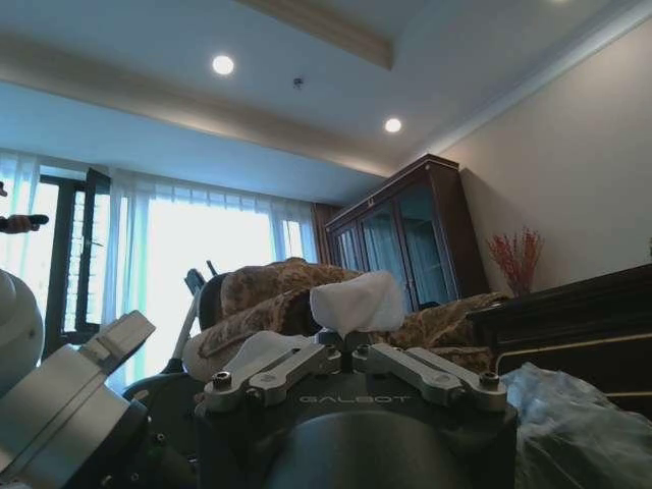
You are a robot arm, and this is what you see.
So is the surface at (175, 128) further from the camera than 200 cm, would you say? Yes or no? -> yes
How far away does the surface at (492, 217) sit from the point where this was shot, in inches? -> approximately 130.6 in
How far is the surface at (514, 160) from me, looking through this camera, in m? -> approximately 3.204 m
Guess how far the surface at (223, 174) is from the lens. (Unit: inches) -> approximately 150.6 in
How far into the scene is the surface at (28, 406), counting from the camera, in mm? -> approximately 218 mm
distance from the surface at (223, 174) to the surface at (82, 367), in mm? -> approximately 3739 mm
